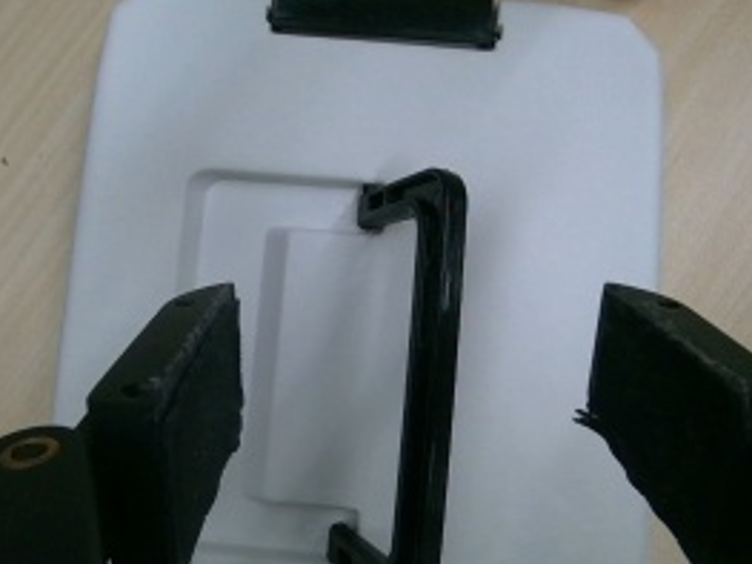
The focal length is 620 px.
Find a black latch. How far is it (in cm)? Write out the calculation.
Location: (387, 10)
Edge pixels: (273, 1), (496, 18)
Size in pixels = sqrt((496 - 273)**2 + (18 - 1)**2) = 224 px
Real size ~ 6.8 cm
Distance = focal length * real size / size in pixels = 620 * 6.8 / 224 = 18.8 cm
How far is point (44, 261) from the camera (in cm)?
21.3
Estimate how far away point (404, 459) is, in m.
0.141
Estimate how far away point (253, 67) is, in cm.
19.0
